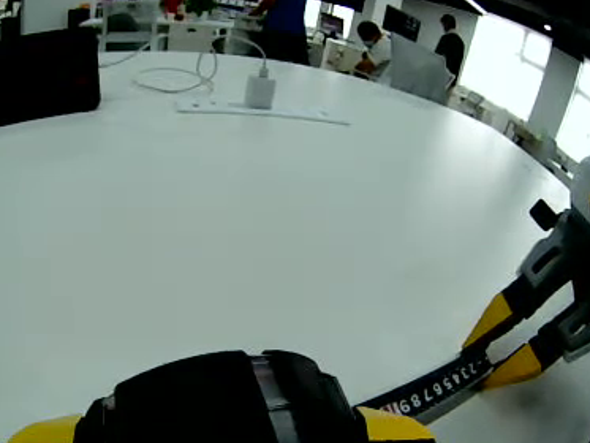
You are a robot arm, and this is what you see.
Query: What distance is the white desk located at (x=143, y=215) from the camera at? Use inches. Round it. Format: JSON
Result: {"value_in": 9}
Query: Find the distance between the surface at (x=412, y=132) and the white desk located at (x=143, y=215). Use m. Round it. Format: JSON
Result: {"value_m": 0.62}
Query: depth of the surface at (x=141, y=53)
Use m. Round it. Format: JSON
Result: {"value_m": 0.81}
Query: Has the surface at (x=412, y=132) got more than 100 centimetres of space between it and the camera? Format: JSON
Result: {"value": false}
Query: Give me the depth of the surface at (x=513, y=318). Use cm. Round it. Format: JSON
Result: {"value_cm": 20}
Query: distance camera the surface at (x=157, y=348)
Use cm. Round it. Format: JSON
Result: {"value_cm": 16}
